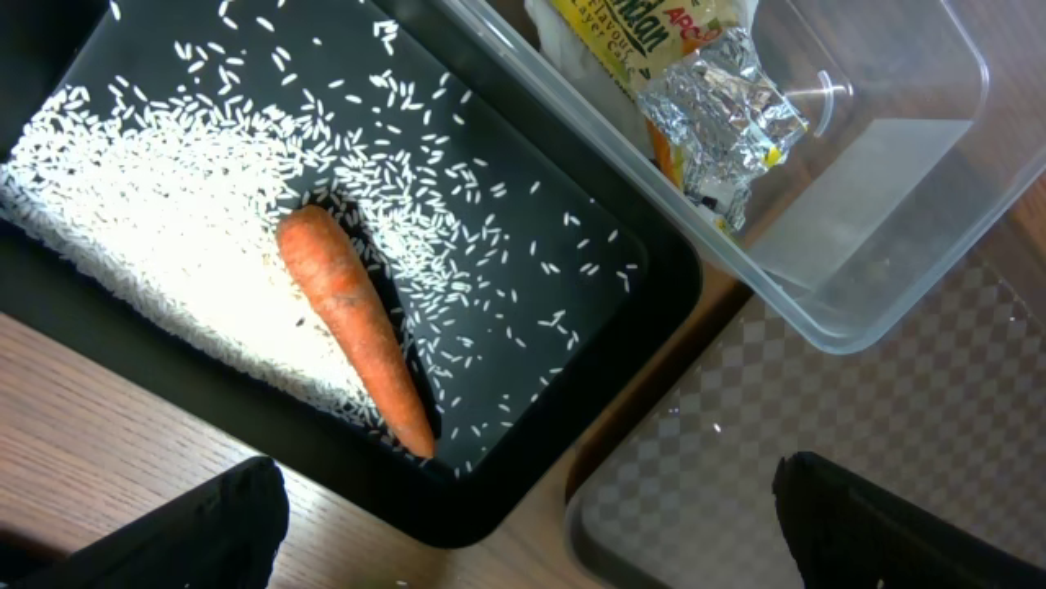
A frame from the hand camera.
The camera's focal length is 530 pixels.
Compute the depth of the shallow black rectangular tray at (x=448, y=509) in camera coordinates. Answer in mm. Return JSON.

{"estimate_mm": 283}

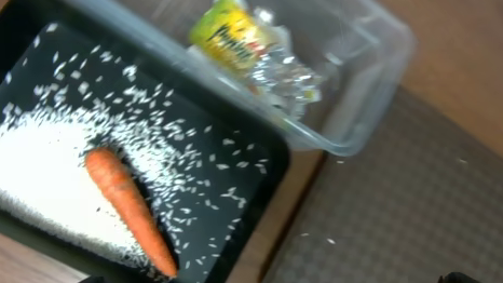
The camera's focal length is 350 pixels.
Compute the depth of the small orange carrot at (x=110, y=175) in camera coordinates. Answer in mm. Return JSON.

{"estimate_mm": 302}

